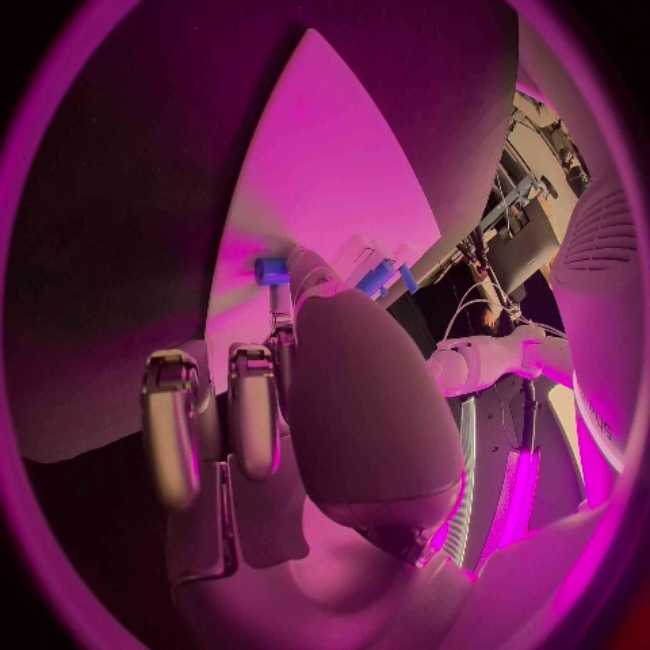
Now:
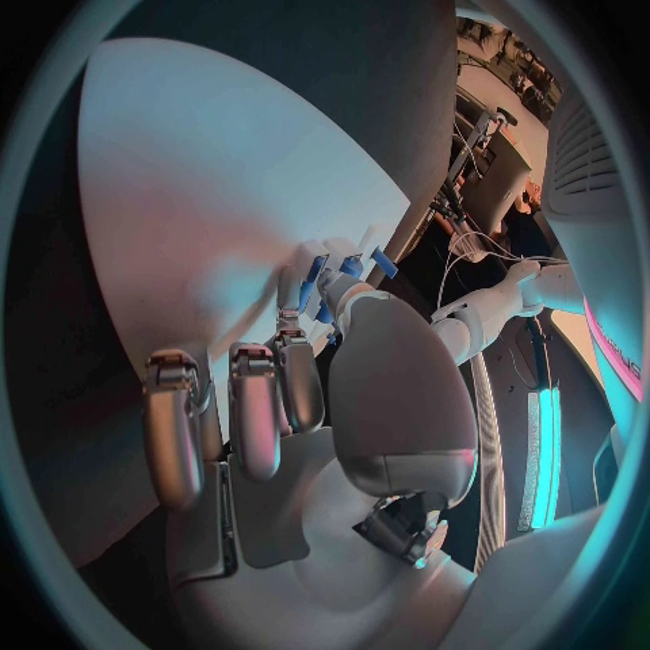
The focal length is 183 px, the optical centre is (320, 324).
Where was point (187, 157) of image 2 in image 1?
[324, 140]
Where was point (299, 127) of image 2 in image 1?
[386, 153]
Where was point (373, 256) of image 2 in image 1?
[400, 269]
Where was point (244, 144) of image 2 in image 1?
[354, 149]
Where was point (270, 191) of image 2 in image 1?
[355, 186]
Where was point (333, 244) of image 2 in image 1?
[377, 242]
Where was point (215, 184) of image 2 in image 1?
[330, 166]
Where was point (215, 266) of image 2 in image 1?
[305, 219]
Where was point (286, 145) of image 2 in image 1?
[375, 160]
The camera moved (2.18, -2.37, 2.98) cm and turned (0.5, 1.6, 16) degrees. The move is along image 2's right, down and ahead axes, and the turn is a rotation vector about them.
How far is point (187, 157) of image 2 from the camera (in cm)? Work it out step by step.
Same point in image 1: (324, 140)
Lens distortion: too large to triangulate
Depth ≈ 3.7 cm
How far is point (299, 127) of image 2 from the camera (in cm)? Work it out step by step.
Same point in image 1: (386, 153)
Lens distortion: too large to triangulate
Depth ≈ 6.0 cm
